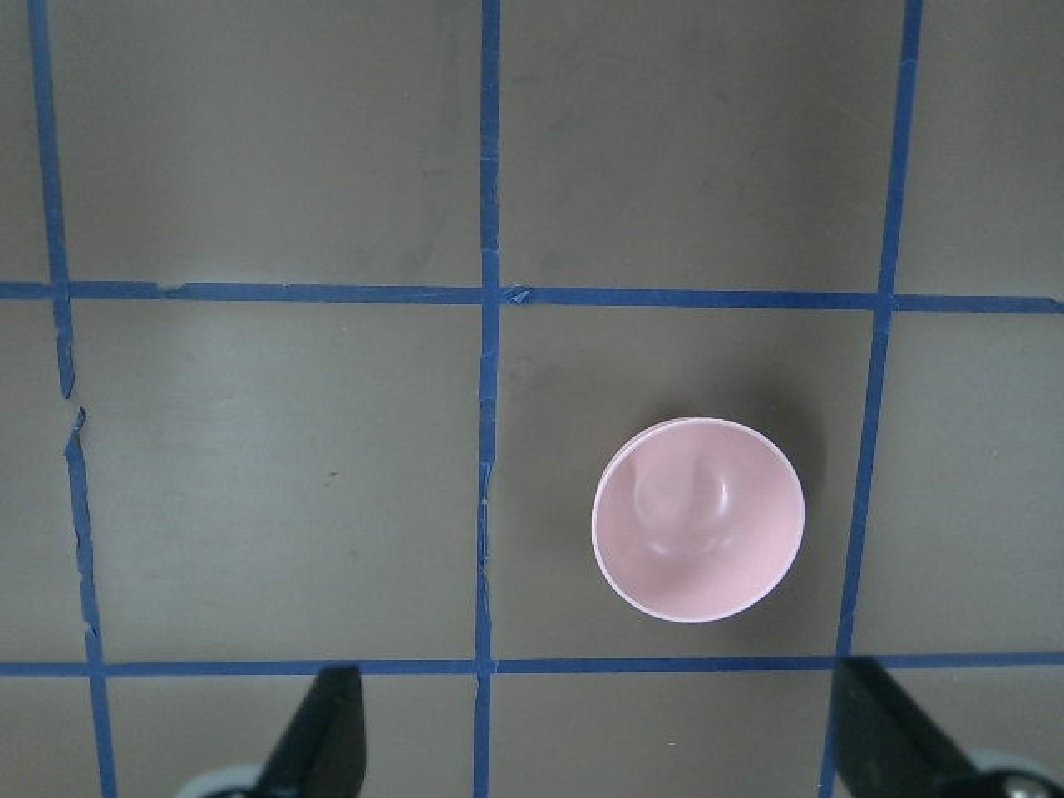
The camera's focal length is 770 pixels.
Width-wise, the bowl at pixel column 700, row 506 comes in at 11.7 centimetres.
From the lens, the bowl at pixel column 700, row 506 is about 47.8 centimetres away.
